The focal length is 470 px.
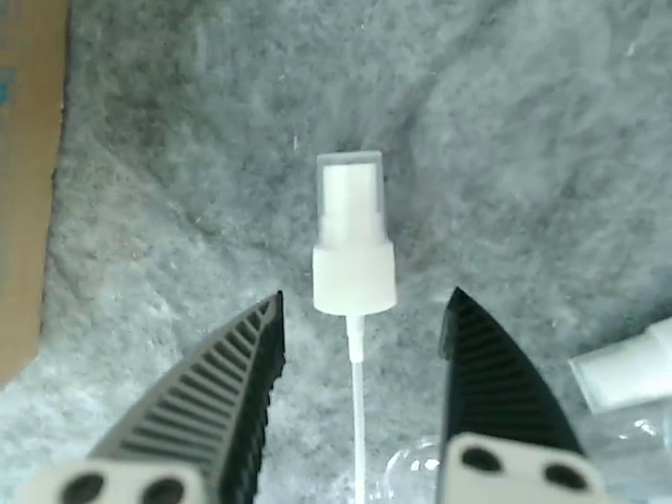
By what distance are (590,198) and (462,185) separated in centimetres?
3.8

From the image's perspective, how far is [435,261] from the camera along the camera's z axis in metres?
0.15

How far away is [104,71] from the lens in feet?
0.47

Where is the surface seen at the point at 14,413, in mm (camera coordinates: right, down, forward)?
(-131, 65, 193)

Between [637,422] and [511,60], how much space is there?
13.2cm

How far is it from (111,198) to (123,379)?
2.76 inches

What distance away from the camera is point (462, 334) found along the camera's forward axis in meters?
0.11

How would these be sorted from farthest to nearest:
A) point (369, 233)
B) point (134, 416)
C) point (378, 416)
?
point (378, 416), point (369, 233), point (134, 416)

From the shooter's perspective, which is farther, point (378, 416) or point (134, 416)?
point (378, 416)

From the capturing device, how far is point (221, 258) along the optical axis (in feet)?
0.53

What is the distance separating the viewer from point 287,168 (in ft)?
0.49

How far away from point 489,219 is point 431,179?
23 mm

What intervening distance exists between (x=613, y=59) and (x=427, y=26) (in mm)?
52

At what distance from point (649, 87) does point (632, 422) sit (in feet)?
0.37

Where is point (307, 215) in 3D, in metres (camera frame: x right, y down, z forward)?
(-0.009, -0.013, 0.154)

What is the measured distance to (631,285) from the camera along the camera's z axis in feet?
0.49

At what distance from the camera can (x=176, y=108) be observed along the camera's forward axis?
0.483 ft

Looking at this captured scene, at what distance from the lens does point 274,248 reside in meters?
0.16

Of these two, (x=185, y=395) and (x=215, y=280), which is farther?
(x=215, y=280)

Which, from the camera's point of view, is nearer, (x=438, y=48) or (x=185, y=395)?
(x=185, y=395)

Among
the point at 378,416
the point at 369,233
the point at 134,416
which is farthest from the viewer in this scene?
the point at 378,416

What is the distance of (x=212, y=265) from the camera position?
163mm

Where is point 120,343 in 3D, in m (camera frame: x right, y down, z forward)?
(-0.079, 0.033, 0.176)
